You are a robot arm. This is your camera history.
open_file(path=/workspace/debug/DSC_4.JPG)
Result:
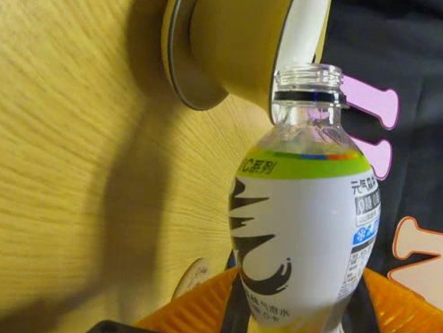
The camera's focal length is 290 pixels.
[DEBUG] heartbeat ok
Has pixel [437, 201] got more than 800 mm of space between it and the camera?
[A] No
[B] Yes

[A] No

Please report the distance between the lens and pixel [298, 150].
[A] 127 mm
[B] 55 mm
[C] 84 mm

[C] 84 mm

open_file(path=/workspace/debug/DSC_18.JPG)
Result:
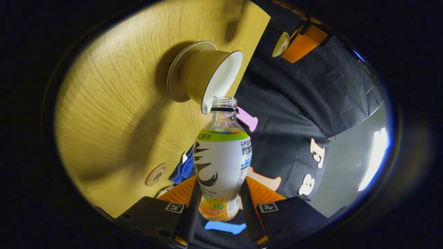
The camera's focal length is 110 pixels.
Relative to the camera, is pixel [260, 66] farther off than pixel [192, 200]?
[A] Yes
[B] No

[A] Yes

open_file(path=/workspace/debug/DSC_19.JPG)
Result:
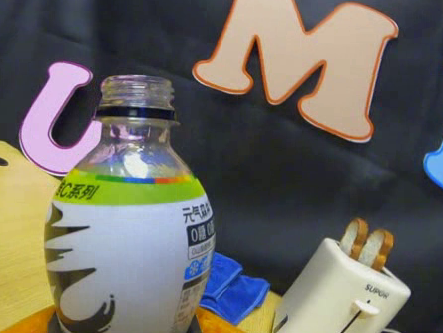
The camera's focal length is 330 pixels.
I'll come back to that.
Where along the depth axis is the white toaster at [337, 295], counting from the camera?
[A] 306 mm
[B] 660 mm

[A] 306 mm

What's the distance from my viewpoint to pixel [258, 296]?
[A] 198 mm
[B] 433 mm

[B] 433 mm

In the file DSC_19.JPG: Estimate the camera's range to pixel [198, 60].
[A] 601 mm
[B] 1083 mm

[A] 601 mm

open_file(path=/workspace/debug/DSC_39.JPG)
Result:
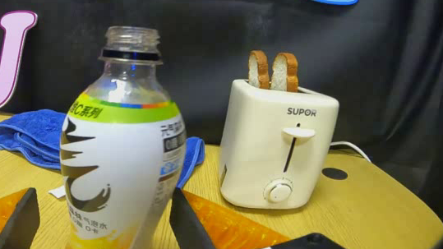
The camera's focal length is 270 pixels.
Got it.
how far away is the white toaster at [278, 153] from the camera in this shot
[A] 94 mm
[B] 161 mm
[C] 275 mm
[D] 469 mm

[C] 275 mm

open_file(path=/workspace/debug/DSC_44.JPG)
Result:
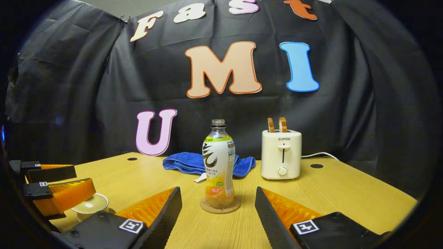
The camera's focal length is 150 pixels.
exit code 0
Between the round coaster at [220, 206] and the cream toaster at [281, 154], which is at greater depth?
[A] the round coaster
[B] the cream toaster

[B] the cream toaster

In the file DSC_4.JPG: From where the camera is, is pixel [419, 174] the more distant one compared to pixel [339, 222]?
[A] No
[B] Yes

[B] Yes

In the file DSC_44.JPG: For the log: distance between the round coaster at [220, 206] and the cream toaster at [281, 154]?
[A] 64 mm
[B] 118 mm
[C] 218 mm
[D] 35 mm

[C] 218 mm

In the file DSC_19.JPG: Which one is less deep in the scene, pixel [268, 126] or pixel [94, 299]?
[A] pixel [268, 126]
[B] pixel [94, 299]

[B] pixel [94, 299]

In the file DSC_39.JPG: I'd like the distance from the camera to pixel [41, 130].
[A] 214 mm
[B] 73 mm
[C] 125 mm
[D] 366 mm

[D] 366 mm

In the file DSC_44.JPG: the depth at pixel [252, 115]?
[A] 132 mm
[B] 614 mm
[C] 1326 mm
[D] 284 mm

[B] 614 mm

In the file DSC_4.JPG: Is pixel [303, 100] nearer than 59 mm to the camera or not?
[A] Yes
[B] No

[B] No

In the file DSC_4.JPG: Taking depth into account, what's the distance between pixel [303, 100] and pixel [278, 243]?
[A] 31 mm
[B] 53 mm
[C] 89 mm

[B] 53 mm

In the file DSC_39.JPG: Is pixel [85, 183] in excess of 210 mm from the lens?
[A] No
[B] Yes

[A] No

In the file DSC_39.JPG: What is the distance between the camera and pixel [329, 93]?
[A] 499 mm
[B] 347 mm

[A] 499 mm

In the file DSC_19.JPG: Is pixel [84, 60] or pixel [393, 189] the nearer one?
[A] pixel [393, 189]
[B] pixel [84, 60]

[A] pixel [393, 189]

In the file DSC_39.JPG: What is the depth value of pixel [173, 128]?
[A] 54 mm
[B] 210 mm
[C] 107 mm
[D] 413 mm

[C] 107 mm

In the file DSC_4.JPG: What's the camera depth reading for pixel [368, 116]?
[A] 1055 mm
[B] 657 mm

[B] 657 mm

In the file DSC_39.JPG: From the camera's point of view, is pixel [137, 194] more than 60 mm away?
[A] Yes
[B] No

[A] Yes

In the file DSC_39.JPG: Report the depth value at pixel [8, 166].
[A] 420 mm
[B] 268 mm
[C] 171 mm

[B] 268 mm

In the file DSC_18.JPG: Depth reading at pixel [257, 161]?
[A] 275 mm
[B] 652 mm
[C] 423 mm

[B] 652 mm

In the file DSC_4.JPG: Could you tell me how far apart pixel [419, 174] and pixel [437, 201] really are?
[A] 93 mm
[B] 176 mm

[A] 93 mm

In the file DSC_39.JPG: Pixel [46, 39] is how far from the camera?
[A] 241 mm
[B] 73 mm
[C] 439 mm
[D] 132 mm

[C] 439 mm

